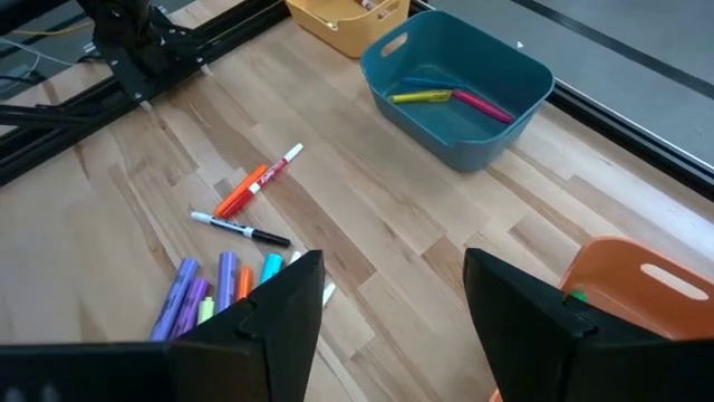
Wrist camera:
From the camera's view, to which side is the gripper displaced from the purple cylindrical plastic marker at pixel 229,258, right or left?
right

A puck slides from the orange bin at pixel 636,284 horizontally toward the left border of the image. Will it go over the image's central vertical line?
yes

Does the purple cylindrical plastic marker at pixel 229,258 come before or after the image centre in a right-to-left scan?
after

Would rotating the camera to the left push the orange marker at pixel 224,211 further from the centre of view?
no

